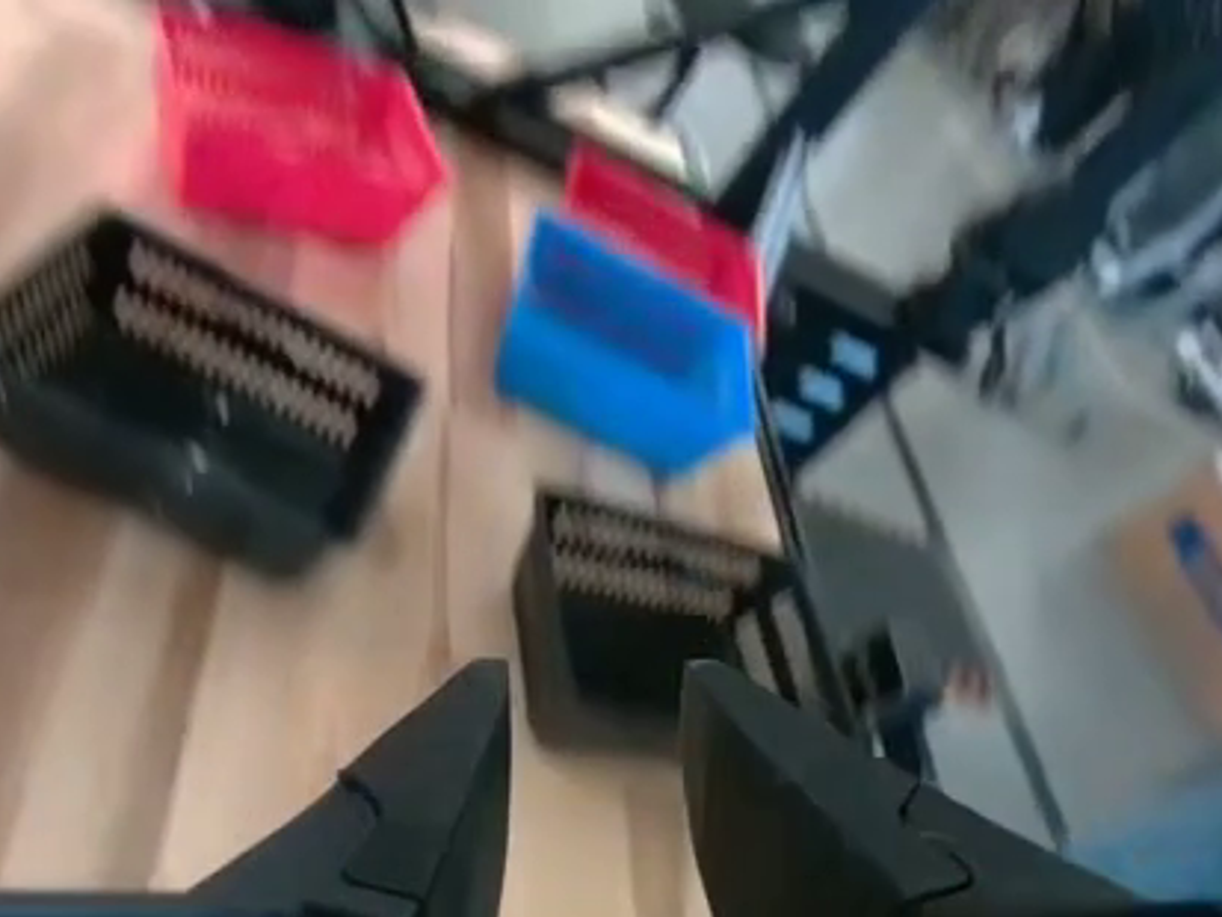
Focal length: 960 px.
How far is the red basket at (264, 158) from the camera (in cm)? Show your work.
Real span ≈ 15.4 cm
Edges: (158, 100), (442, 158)
Span in pixels = √((442 - 158)² + (158 - 100)²) = 290 px
Depth = focal length × real span / span in pixels = 960 × 15.4 / 290 = 51.0 cm
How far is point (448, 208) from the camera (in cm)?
63.6
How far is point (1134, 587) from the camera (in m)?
2.670
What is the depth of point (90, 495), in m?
0.376
